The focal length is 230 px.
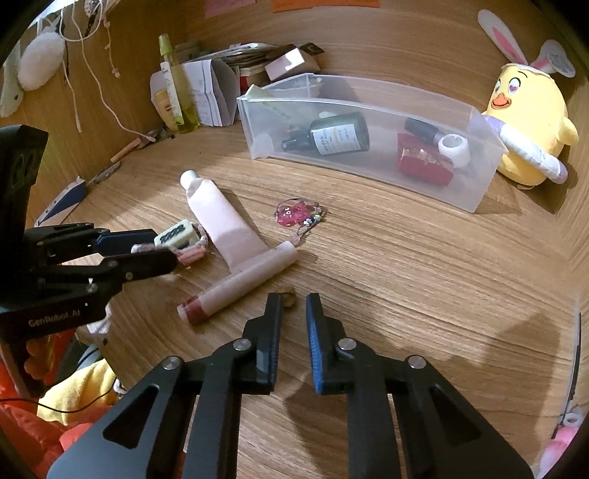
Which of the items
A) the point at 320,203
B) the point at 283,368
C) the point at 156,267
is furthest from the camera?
the point at 320,203

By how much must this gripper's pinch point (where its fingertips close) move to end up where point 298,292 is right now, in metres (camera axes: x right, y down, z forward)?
(0.004, -0.007, 0.010)

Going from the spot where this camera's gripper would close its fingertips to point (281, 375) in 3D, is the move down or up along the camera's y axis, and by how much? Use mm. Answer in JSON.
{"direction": "down", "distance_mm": 33}

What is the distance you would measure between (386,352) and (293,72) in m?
0.412

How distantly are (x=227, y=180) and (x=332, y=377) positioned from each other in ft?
0.717

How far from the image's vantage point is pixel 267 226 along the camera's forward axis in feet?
0.589

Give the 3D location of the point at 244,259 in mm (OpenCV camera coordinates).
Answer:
(-31, 10, 153)

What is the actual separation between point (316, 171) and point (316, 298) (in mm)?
154

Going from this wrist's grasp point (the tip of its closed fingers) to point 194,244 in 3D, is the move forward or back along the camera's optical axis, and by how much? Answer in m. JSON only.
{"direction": "forward", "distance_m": 0.031}

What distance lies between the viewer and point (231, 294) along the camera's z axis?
130 millimetres

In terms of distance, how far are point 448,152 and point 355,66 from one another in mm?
294

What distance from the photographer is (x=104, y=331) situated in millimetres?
125

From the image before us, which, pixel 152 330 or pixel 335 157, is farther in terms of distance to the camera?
pixel 335 157

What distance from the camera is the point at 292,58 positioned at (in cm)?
28.2

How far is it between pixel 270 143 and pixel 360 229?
141mm

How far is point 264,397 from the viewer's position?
3.86 inches

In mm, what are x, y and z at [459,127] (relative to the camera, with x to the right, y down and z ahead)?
(238, -165, 221)

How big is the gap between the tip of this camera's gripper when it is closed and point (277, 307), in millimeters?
30

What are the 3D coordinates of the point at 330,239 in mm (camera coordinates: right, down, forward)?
(29, -4, 164)

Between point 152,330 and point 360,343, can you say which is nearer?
point 360,343

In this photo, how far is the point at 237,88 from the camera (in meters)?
0.326

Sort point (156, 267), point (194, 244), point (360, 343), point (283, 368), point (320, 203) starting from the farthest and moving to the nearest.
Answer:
point (320, 203)
point (194, 244)
point (156, 267)
point (283, 368)
point (360, 343)

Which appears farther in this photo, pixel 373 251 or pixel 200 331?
pixel 373 251

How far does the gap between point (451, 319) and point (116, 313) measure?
0.791 feet

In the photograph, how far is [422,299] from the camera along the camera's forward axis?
0.123 metres

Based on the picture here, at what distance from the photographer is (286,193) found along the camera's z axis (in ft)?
0.669

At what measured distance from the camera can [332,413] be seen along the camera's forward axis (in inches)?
3.50
